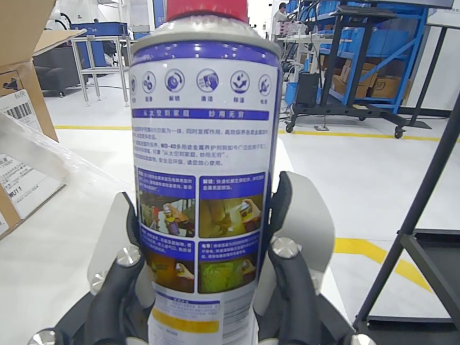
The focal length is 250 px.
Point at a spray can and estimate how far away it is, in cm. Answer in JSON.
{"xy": [205, 78], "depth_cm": 7.8}
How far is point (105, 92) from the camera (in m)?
4.007
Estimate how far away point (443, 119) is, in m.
2.652
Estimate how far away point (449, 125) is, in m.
0.420
